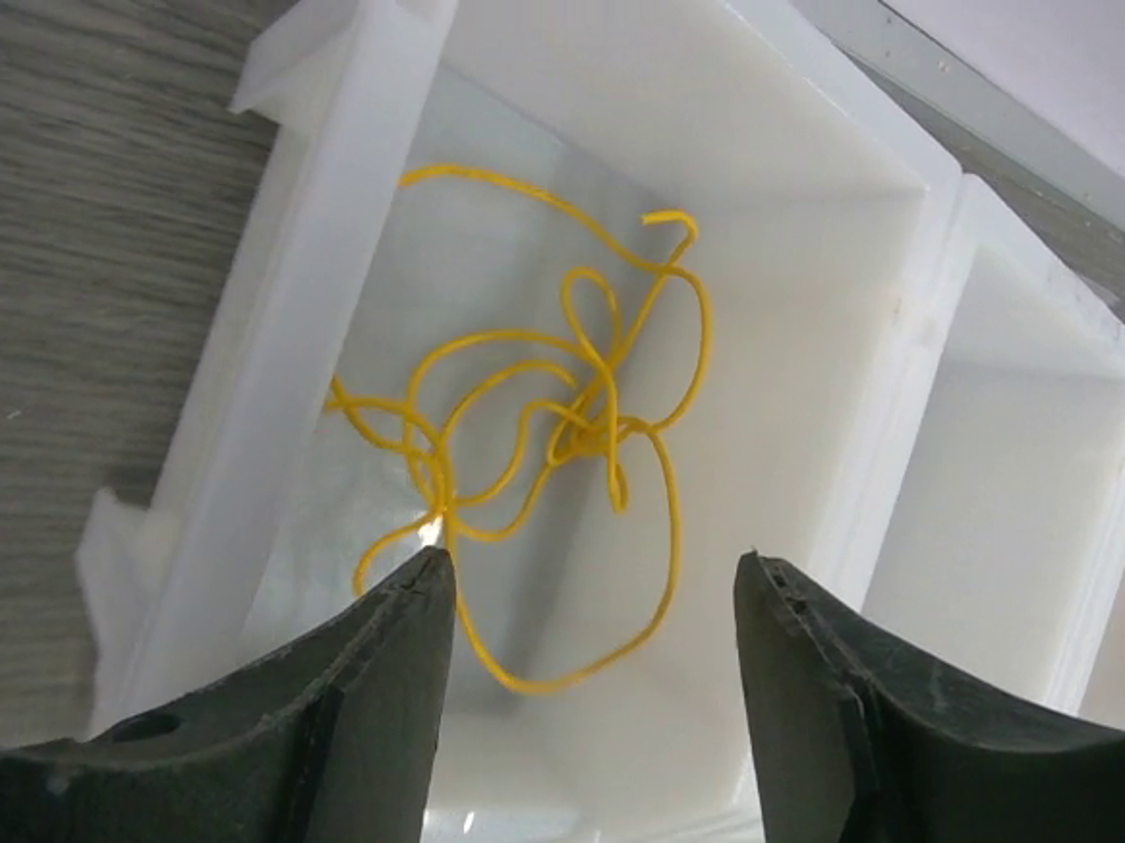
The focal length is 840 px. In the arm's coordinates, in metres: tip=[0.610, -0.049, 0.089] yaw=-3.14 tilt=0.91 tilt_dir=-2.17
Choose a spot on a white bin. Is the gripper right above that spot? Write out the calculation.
White bin: pixel (654, 105)
Spot straight below the gripper: (445, 505)
Error right in the image ≈ 0.026 m
Error up in the image ≈ 0.086 m
Image right, in the arm's axes = (cos(yaw), sin(yaw)) = (cos(-3.14), sin(-3.14)) = (-1.000, -0.002)
Image up, in the arm's axes = (-sin(yaw), cos(yaw)) = (0.002, -1.000)
Move = error right × image right + error up × image up = 0.026 × (-1.000, -0.002) + 0.086 × (0.002, -1.000) = (-0.026, -0.086) m
New position = tip + move = (0.610, -0.049) + (-0.026, -0.086) = (0.584, -0.135) m
Distance to move = √((-0.026)² + (-0.086)²) = 0.090 m
Lined up (within 0.02 m)? 0.090 ≥ 0.02, so no
